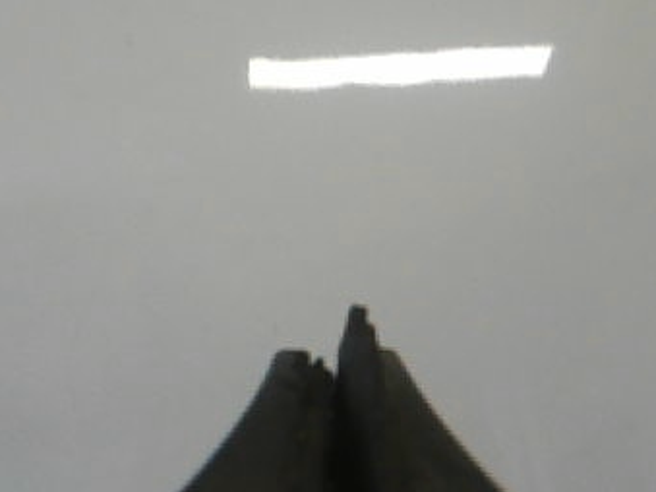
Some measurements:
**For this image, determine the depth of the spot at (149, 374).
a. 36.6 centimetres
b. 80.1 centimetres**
a

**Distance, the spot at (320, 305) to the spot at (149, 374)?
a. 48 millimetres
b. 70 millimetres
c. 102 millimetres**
b

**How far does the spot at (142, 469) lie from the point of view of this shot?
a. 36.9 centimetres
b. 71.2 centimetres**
a

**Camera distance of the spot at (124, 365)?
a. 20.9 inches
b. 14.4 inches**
b

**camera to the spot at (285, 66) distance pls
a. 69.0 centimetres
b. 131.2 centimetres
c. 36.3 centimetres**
c

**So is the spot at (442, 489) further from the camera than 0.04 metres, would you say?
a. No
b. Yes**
b

